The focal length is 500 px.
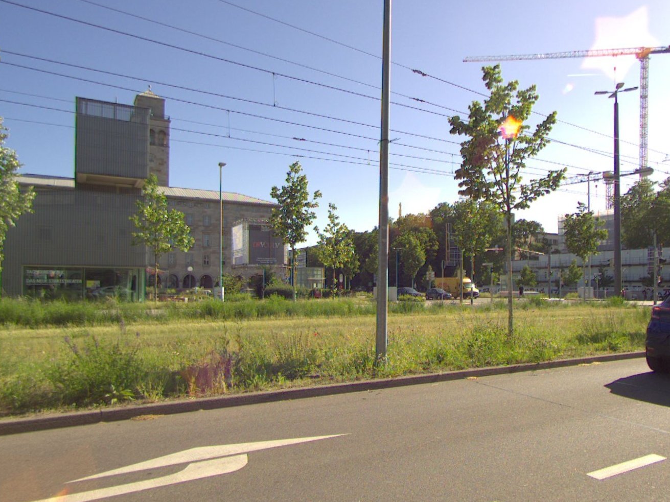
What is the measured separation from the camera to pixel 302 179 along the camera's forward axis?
65.1ft

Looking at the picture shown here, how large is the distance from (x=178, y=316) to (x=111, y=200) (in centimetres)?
2230

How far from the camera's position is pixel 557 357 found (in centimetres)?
871

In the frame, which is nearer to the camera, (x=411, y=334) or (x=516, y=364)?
(x=516, y=364)

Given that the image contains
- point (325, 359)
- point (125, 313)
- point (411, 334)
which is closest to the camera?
point (325, 359)

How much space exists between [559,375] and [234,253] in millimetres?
52434

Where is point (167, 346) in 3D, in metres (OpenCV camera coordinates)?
(-3.10, 1.71, 9.26)

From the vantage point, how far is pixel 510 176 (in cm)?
1100

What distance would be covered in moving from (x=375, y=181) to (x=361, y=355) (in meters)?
2.58

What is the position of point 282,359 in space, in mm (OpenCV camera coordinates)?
(-831, 1666, 7948)

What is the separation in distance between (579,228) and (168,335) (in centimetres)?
2775

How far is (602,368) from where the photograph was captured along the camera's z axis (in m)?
8.29

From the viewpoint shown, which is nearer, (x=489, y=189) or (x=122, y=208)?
(x=489, y=189)

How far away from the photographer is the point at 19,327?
39.8 feet

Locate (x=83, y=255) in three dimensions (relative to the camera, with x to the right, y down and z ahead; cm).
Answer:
(-1677, 29, 3355)

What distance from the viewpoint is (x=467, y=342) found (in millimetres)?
9527

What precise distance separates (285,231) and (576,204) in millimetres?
20328

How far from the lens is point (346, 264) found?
6502 cm

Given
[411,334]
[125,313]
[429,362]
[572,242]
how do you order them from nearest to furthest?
[429,362]
[411,334]
[125,313]
[572,242]

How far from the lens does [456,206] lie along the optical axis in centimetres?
2573

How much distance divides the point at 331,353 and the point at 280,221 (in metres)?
12.2

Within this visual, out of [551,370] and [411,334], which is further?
[411,334]

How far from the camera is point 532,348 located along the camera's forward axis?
8.94 m
